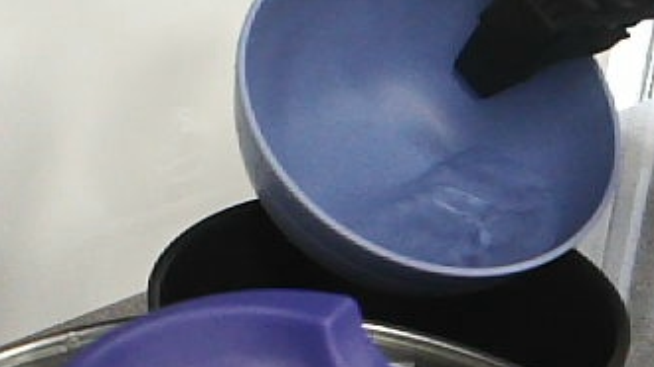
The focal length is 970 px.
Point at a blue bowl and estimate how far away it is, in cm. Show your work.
Location: (419, 188)
Endpoints: (238, 116), (615, 116)
Span in the image = 615 - 238 = 377 px
Real span ≈ 14.6 cm
Distance = focal length × real span / span in the image = 970 × 14.6 / 377 = 37.6 cm
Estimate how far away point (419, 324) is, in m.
0.45
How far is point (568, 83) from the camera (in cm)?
39.1
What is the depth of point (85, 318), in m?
0.59
